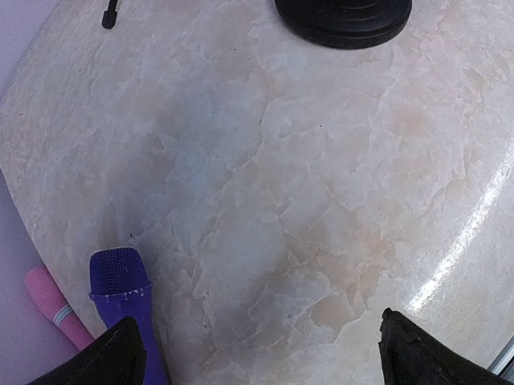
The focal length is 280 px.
How far is the pink microphone @ (43,290) from my fingertips? -> 0.28 m
So is the purple microphone @ (120,294) left of the fingers, or right of them? -> Left
What's the forward offset of the purple microphone @ (120,294) from the fingertips along the tool axis? -> 0.06 m
